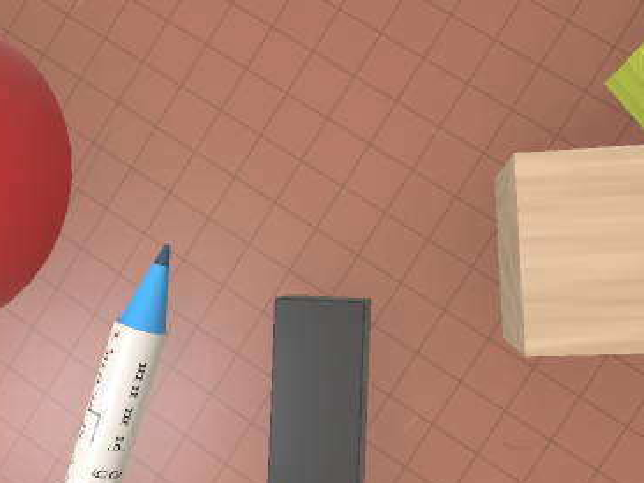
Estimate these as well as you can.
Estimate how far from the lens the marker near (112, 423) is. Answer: about 0.205 meters
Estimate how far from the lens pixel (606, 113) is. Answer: about 0.205 meters
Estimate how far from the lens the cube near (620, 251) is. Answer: about 0.159 meters
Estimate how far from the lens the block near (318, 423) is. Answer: about 0.190 meters
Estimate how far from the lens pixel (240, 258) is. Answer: about 0.218 meters
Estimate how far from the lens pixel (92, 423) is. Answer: about 0.206 meters
